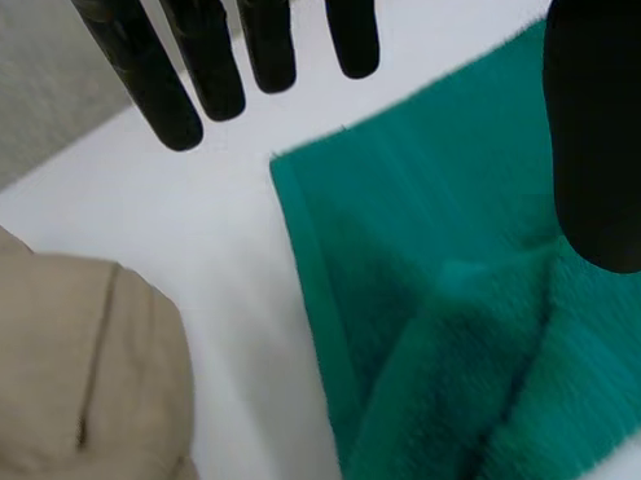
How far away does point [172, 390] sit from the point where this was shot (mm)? 239
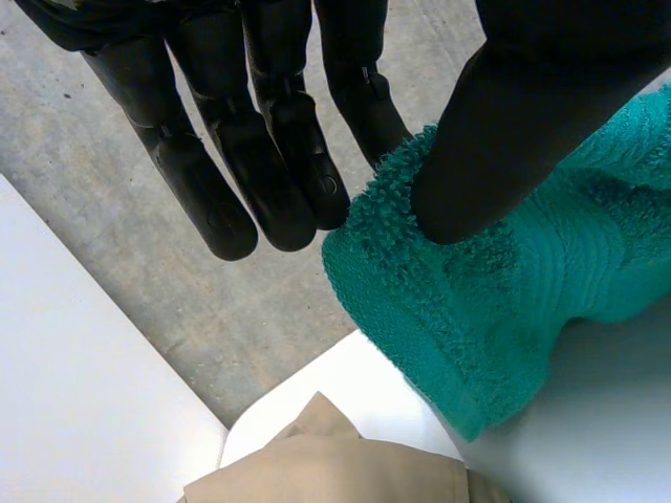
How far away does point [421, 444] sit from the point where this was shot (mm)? 314
